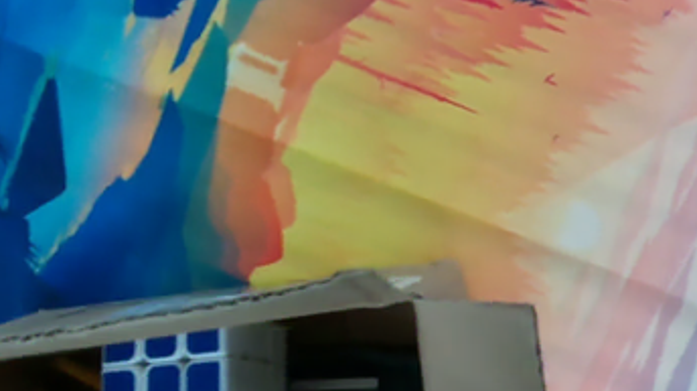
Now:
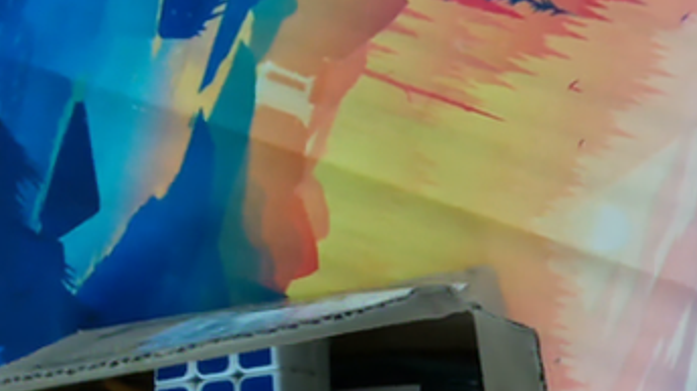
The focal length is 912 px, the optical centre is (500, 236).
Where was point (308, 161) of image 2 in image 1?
[277, 146]
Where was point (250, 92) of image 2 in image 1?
[221, 74]
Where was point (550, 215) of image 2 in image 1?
[520, 211]
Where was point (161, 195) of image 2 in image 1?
[127, 176]
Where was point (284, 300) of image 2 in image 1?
[244, 287]
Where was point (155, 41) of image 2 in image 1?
[128, 19]
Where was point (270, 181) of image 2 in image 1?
[238, 165]
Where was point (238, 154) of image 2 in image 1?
[206, 137]
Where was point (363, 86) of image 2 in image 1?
[336, 72]
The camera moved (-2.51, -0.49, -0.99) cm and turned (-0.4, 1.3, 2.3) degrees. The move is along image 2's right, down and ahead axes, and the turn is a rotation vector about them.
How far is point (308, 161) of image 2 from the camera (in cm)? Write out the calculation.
Match in image 1: (277, 146)
Lens distortion: small
With the camera's turn undone = (277, 146) rotated by (0.4, -1.3, -2.3) degrees = (251, 149)
Shift in x = 251 - 308 = -57 px
Pixels from centre = 251 - 500 = -249 px
Depth = (focal length * move right - pixels from centre * move ahead) / shift = (912 * (-2.51) - (-249) * (-0.99)) / (-57) = (-2289.12 - 246.51) / (-57) = -2535.63 / (-57) = 44.5 cm
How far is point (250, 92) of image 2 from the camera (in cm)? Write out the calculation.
Match in image 1: (221, 74)
Lens distortion: small
With the camera's turn undone = (221, 74) rotated by (0.4, -1.3, -2.3) degrees = (191, 78)
Shift in x = 191 - 250 = -59 px
Pixels from centre = 191 - 500 = -309 px
Depth = (focal length * move right - pixels from centre * move ahead) / shift = (912 * (-2.51) - (-309) * (-0.99)) / (-59) = (-2289.12 - 305.91) / (-59) = -2595.03 / (-59) = 44.0 cm
